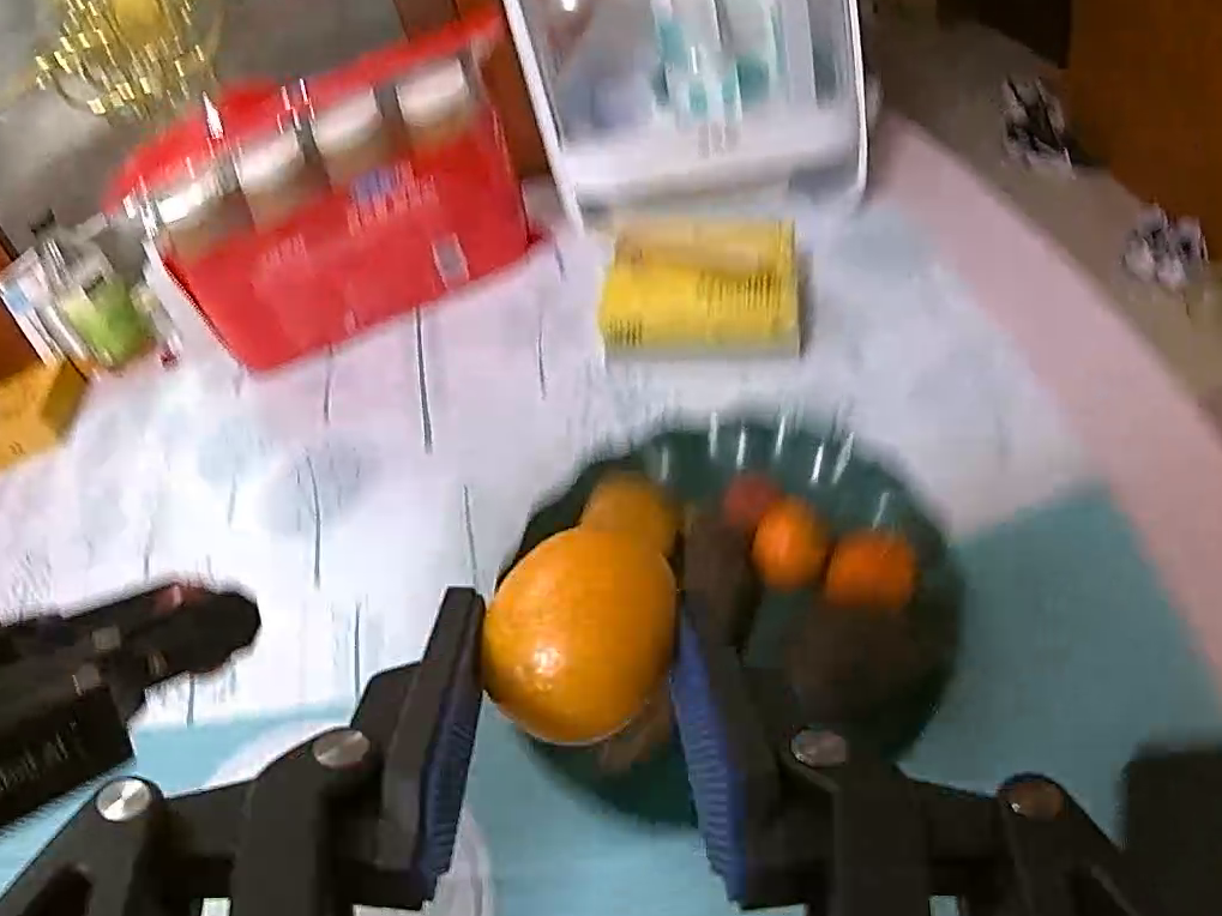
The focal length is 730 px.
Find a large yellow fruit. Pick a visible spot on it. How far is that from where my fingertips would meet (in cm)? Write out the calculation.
Where the fingertips would meet: at (582, 618), depth: about 12.9 cm
Large yellow fruit: at (576, 649), depth: about 10.3 cm
Ahead = object depth - fingertip depth = 10.3 - 12.9 = -2.6 cm
Right of the fingertips: about -0.1 cm
Down from the fingertips: about -0.3 cm
Distance = sqrt(ahead^2 + right^2 + down^2) = sqrt((-2.6)^2 + (-0.1)^2 + (-0.3)^2) = 2.6 cm
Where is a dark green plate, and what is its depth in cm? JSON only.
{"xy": [843, 476], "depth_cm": 38.6}
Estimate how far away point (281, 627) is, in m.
0.426
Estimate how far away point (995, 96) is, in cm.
201.5
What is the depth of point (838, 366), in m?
0.463
